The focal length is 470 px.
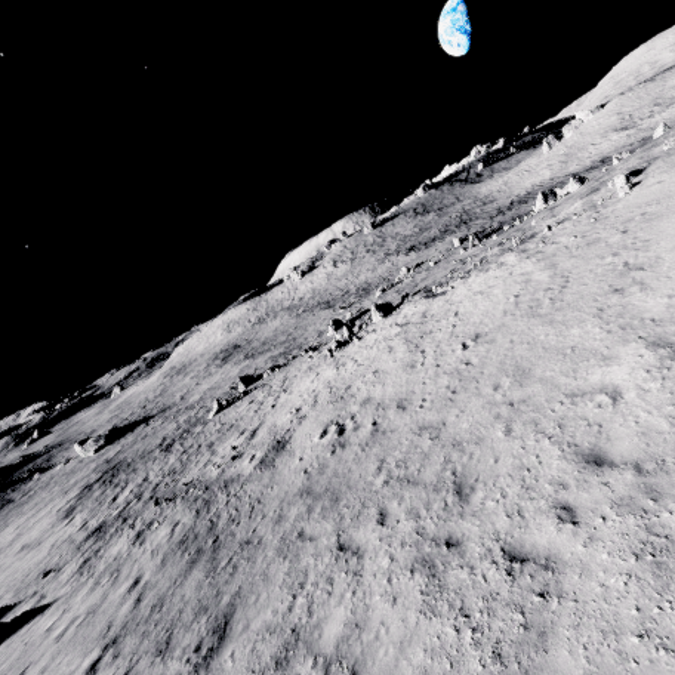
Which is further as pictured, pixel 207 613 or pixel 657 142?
pixel 657 142

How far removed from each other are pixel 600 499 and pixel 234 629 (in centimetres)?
761

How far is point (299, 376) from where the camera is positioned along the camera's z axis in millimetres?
33062

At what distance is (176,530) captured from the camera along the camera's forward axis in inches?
677

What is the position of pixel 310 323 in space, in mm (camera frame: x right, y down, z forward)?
(-3870, -1613, 68387)

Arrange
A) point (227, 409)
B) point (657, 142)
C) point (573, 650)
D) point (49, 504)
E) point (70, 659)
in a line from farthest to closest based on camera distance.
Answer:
point (49, 504) > point (227, 409) > point (657, 142) > point (70, 659) > point (573, 650)

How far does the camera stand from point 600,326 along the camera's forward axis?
11.3 meters

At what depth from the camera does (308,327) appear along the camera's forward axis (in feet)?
213

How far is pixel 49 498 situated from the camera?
48.0 m

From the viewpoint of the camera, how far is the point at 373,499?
10894 mm

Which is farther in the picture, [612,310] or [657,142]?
[657,142]

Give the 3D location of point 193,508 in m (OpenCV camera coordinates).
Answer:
(-5.83, 6.98, 18.55)

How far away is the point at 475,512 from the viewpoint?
8303 mm

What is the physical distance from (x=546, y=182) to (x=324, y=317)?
3918cm

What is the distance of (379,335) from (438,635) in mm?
21336

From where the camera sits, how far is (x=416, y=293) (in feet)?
110

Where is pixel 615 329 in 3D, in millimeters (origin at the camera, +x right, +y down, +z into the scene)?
(6299, -130, 10736)

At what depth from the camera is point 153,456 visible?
39064 millimetres

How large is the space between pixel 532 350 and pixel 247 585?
9390mm

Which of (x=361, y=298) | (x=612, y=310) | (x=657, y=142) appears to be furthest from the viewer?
(x=361, y=298)

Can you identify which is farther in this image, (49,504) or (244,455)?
(49,504)

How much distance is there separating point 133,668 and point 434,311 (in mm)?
18416

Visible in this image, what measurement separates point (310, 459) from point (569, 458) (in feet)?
31.0
